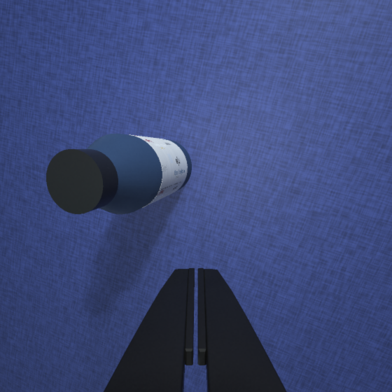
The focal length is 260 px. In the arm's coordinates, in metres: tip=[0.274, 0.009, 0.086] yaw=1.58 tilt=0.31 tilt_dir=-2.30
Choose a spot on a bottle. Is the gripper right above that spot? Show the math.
Bottle: at (118, 173)
Where the gripper would land: (229, 209)
Offset right in the image ~ -0.045 m
Offset up in the image ~ 0.039 m
Image right, in the arm's axes = (cos(yaw), sin(yaw)) = (cos(1.58), sin(1.58)) = (-0.009, 1.000)
Image up, in the arm's axes = (-sin(yaw), cos(yaw)) = (-1.000, -0.009)
Move = offset right * image right + offset up * image up = -0.045 * (-0.009, 1.000) + 0.039 * (-1.000, -0.009) = (-0.039, -0.045) m
Goal = tip + move = (0.274, 0.009) + (-0.039, -0.045) = (0.235, -0.036) m
Distance to move = sqrt((-0.039)**2 + (-0.045)**2) = 0.060 m
Lined up (within 0.02 m)? 0.060 >= 0.02, so no
